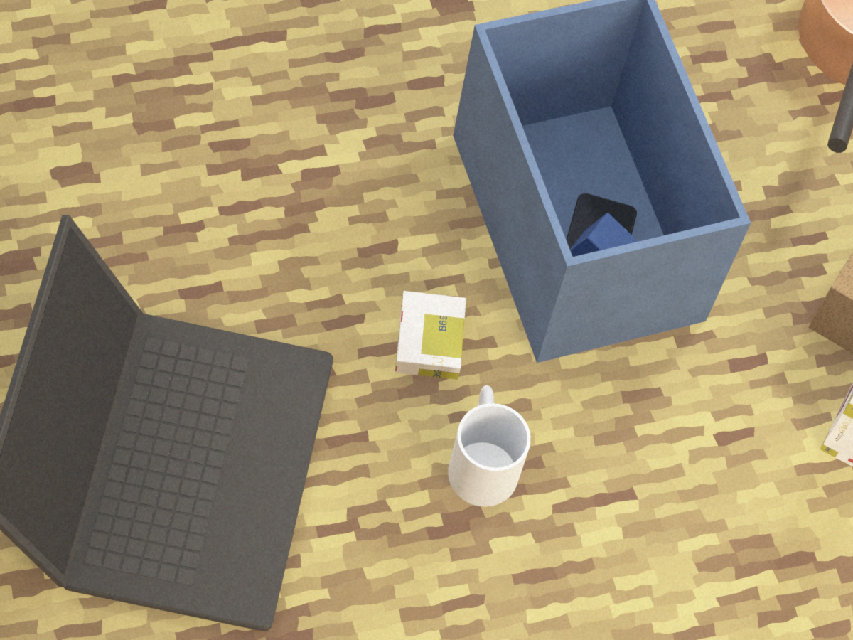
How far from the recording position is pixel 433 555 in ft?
7.268

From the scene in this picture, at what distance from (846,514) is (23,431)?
2.855ft

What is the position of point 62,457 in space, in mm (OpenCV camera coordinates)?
(-364, 138, 2138)

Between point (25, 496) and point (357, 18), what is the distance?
753 millimetres

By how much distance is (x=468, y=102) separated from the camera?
7.729 feet

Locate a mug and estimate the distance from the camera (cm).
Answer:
(488, 452), 227.0 cm

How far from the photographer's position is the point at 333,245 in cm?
237.2

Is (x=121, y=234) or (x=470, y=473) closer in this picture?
(x=470, y=473)

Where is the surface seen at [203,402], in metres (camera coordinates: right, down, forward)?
(-0.235, 0.087, 2.258)

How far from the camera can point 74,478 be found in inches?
85.15

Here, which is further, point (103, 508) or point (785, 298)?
point (785, 298)

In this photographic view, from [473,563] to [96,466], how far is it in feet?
1.319

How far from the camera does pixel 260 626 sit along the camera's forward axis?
2.151 metres

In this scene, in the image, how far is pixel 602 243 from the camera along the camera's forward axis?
2.312 meters

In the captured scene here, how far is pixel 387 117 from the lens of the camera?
245.6 cm

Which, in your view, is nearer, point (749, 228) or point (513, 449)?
point (513, 449)

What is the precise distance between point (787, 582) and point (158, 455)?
0.671m

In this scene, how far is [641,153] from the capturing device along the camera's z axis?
95.43 inches
